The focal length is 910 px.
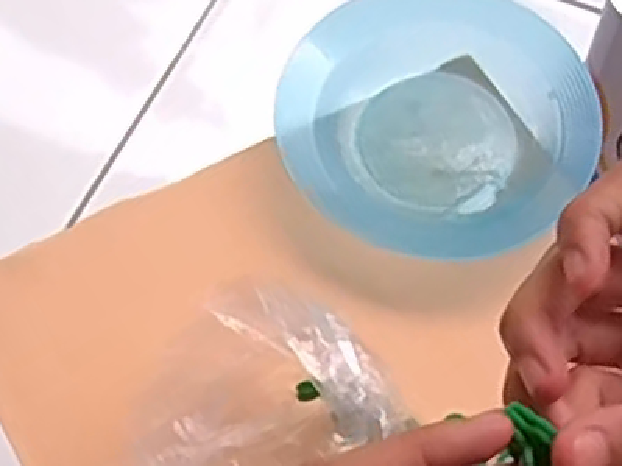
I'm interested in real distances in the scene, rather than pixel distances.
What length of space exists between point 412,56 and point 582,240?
0.207 metres

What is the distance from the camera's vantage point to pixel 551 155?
0.378 meters

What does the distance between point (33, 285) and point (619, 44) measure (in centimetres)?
29.6

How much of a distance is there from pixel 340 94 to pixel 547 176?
0.309 ft

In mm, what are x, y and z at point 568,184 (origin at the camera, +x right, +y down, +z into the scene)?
(104, -20, 363)

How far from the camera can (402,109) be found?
0.394m

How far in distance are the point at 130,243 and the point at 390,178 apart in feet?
0.350

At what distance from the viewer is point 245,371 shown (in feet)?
1.110

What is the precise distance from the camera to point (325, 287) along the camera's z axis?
0.360 meters

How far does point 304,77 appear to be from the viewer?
38.2 centimetres

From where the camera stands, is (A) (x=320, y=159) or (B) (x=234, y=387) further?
(A) (x=320, y=159)

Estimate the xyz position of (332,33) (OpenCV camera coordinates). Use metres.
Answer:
(0.010, -0.084, 0.389)

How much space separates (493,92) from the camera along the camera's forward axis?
39.9cm

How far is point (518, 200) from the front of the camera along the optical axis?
366mm

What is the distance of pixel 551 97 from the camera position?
1.247 feet

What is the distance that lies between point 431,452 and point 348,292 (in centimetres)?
16.5

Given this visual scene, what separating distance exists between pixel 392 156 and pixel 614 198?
6.72 inches

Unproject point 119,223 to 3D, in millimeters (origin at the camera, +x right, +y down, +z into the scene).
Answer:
(-72, -3, 359)

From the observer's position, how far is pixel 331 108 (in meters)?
0.388
